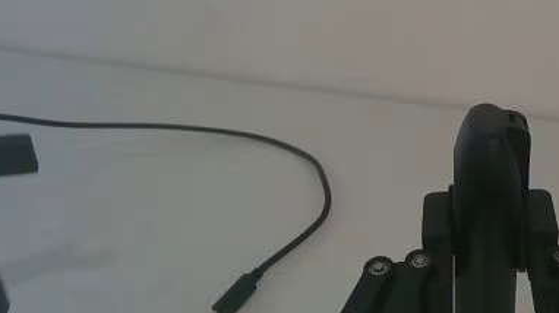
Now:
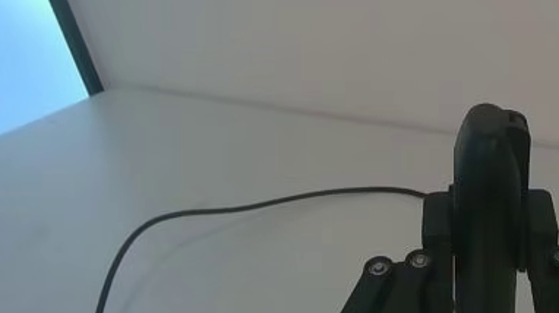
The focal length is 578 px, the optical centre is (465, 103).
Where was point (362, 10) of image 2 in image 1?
out of view
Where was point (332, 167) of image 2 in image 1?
[178, 113]
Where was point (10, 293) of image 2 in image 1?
out of view
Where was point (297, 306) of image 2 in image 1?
[125, 243]
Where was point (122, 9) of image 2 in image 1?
out of view
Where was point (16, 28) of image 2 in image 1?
out of view
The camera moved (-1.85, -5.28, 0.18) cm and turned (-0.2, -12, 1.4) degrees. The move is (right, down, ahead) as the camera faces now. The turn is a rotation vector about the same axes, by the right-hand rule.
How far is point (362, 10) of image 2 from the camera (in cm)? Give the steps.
Match in image 1: out of view, so can't triangulate
Estimated depth ≈ 61.7 cm
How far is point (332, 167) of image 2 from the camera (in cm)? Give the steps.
Match in image 1: (178, 113)
Lens distortion: small
Without the rotation = (178, 113) rotated by (0.2, 12, -1.4) degrees = (317, 115)
Parallax in y = 115 - 167 = -52 px
Pixels from centre = 115 - 103 = 12 px
Depth = (focal length × move down - pixels from centre × move ahead) / parallax = (578 × (-5.28) - 12 × 0.18) / (-52) = (-3051.84 - 2.16) / (-52) = -3054 / (-52) = 58.7 cm
